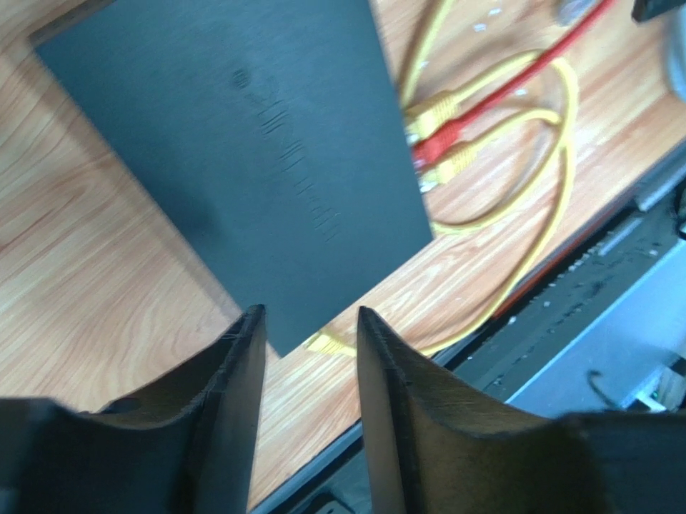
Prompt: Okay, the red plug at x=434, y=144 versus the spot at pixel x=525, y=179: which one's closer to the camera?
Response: the red plug at x=434, y=144

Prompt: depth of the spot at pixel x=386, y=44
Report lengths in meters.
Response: 0.200 m

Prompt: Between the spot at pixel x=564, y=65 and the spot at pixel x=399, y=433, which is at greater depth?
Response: the spot at pixel x=564, y=65

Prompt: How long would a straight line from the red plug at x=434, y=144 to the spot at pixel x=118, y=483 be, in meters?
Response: 0.202 m

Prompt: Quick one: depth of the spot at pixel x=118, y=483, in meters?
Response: 0.045 m

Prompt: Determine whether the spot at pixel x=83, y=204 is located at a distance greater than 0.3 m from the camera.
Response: no

